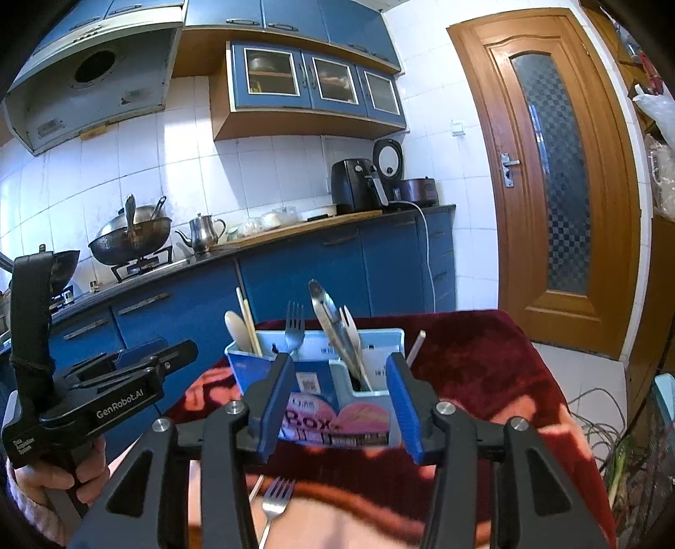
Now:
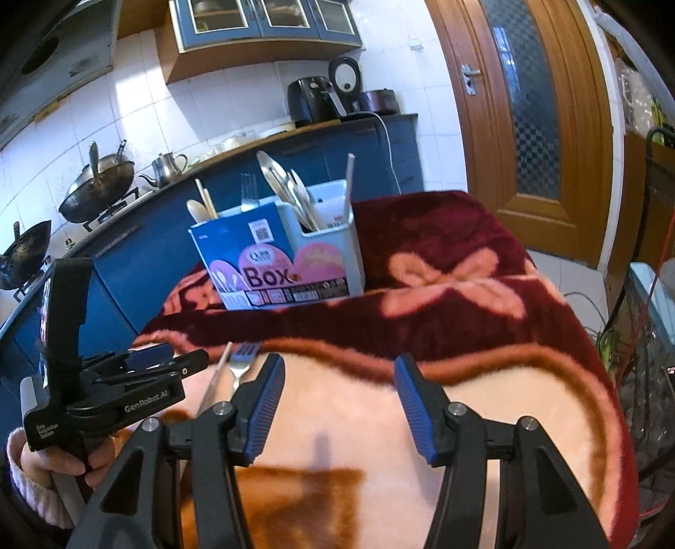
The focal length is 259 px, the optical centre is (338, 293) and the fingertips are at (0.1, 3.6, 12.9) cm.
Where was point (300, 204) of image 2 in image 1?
[350, 347]
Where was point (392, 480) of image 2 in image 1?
out of view
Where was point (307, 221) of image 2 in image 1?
[355, 367]
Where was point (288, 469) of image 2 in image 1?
out of view
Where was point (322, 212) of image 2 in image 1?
[371, 357]
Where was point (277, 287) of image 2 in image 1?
[316, 430]
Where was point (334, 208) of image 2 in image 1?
[384, 356]
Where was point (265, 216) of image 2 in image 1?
[315, 370]
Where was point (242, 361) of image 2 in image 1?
[275, 502]
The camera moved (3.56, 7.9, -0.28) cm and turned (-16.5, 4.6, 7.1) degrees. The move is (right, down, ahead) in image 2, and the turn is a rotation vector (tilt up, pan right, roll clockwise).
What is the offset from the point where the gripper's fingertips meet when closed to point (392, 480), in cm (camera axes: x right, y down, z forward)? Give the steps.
Same point in image 1: out of view, so can't triangulate
Depth ≈ 11.9 cm
Right of the camera ≈ 3.2 cm
Down from the camera ≈ 10.8 cm
From the fingertips = (right, down, depth) - fingertips = (3.2, 10.8, 11.9) - (0.1, 3.6, 12.9) = (3.1, 7.2, -1.0) cm
Would closing now pinch that exact spot? no
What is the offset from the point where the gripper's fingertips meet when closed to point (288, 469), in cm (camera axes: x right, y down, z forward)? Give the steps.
Same point in image 1: out of view, so can't triangulate
Depth ≈ 13.9 cm
Right of the camera ≈ -3.2 cm
Down from the camera ≈ 11.5 cm
From the fingertips = (right, down, depth) - fingertips = (-3.2, 11.5, 13.9) - (0.1, 3.6, 12.9) = (-3.3, 7.9, 1.0) cm
Would closing now pinch that exact spot? no
